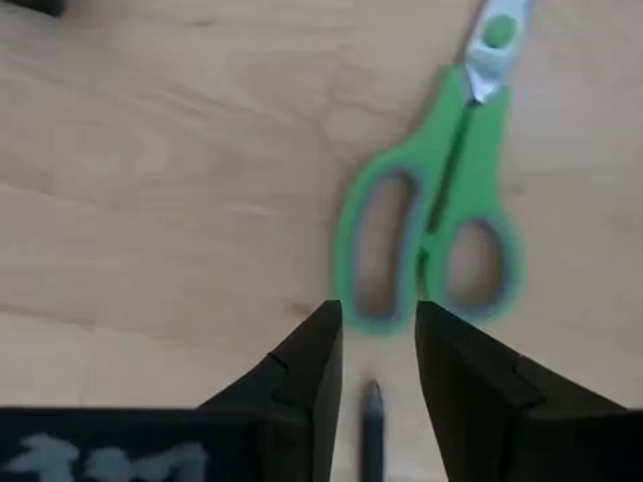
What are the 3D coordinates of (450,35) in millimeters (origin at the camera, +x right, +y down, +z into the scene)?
(46, -73, 151)

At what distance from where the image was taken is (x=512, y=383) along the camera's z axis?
63mm

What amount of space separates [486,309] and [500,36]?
0.341ft

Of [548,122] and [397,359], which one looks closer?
[548,122]

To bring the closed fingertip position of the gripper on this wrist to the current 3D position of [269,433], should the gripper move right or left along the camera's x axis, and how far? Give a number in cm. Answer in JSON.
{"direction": "left", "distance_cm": 1.8}

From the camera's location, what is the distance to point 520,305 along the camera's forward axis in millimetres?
184

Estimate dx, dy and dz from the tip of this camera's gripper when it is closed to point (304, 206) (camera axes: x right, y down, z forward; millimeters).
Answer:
(-20, -32, 57)

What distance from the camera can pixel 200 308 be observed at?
175 millimetres

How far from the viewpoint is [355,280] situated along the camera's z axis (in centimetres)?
16.9

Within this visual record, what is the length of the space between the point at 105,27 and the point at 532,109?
0.505 ft

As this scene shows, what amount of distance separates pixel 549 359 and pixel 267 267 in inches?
5.33

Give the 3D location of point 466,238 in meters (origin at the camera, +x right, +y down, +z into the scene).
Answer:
(0.057, -0.001, 0.166)

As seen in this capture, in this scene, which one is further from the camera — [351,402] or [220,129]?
[351,402]

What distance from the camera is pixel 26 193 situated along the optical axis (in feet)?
0.52

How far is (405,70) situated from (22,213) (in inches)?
5.85

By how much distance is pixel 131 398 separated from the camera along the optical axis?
0.18 metres

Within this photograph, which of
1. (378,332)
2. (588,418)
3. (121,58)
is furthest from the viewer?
(378,332)

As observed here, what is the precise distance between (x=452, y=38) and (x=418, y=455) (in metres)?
0.18

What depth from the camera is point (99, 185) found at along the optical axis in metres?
0.16

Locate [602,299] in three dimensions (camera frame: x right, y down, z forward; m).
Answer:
(0.125, 0.026, 0.186)

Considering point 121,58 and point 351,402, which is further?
point 351,402

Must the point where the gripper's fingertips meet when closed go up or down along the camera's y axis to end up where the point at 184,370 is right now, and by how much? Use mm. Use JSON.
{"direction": "down", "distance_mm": 35}

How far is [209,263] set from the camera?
0.17m

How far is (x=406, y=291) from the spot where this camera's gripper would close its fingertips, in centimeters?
6.1

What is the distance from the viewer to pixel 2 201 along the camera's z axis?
6.22 inches

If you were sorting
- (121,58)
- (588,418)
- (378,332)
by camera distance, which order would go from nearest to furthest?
(588,418)
(121,58)
(378,332)

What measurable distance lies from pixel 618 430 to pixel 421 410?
0.17 meters
